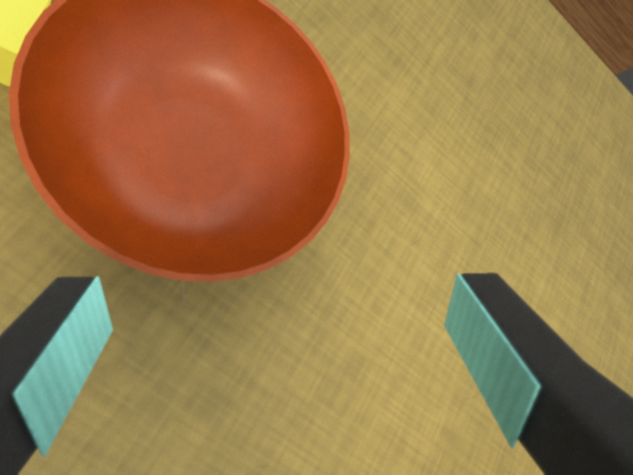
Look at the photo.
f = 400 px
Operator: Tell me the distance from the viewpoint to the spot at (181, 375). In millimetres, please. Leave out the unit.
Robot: 196
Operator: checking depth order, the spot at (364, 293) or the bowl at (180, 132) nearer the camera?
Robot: bowl at (180, 132)
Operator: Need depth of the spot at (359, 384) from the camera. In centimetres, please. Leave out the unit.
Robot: 23.8
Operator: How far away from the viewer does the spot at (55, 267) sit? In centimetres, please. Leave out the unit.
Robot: 18.0
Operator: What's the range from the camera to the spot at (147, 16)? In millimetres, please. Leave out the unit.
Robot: 194
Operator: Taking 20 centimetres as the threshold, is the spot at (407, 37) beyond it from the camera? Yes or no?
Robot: yes
